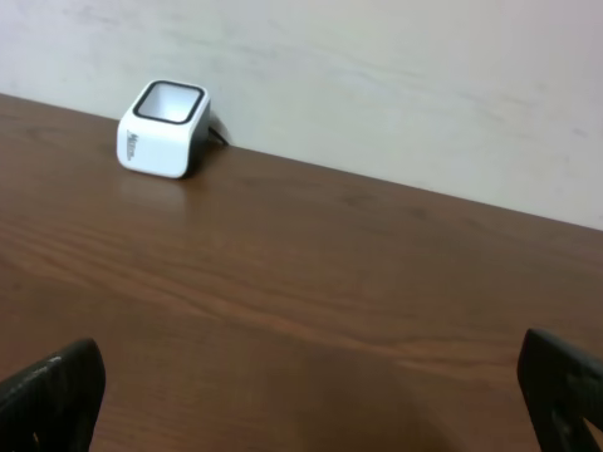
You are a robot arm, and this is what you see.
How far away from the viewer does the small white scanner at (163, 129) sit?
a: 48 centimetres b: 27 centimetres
a: 48 centimetres

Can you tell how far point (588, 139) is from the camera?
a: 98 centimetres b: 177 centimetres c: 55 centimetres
c: 55 centimetres

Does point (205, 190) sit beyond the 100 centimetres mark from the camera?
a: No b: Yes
a: No

